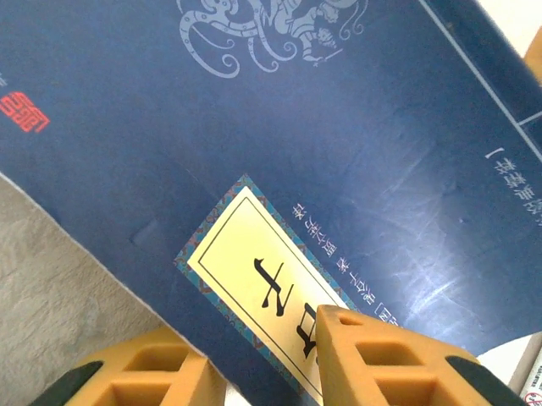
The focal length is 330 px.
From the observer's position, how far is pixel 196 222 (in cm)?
7.7

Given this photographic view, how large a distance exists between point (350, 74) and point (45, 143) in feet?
0.267

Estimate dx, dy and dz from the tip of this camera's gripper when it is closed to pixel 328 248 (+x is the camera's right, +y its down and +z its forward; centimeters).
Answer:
(1.7, -2.0, 0.2)

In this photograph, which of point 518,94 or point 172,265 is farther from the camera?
point 518,94

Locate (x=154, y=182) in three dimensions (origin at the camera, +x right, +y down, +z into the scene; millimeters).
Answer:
(-25, -4, 74)

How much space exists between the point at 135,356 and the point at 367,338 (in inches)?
1.93

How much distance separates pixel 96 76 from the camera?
0.233 ft

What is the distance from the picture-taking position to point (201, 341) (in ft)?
0.229

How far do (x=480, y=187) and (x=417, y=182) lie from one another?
2.4cm

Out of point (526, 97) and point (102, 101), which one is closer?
point (102, 101)

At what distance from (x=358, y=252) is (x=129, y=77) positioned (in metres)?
0.078

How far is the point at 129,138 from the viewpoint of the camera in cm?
7.2

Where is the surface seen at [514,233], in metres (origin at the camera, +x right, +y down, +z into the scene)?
(0.087, 0.012, 0.114)

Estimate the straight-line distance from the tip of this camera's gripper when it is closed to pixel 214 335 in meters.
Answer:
0.025

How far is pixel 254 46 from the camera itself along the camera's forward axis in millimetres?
85

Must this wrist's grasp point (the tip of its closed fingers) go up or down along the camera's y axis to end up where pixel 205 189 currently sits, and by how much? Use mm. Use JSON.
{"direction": "up", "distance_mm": 37}

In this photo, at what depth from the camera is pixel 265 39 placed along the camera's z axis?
3.38 inches

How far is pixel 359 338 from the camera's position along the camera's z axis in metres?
0.071

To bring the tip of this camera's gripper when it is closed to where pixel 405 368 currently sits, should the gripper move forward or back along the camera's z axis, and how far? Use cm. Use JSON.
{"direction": "back", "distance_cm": 3.4}

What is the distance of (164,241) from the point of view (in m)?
0.072

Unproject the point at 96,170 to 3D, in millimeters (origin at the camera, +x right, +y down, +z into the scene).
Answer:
(-36, -6, 69)

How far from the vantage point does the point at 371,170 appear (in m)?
0.104

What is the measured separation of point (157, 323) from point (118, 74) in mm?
62

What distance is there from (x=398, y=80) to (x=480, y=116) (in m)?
0.031
